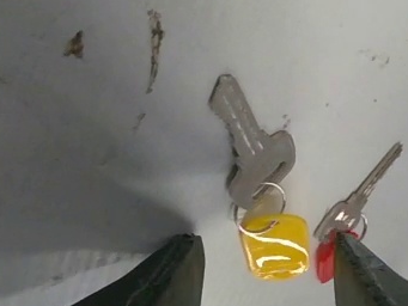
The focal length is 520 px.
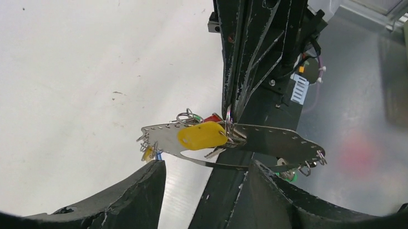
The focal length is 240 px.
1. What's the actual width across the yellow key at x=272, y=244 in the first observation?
23 millimetres
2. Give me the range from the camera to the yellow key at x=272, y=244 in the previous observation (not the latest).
167 millimetres
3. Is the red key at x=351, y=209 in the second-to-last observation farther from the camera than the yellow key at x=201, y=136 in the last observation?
yes
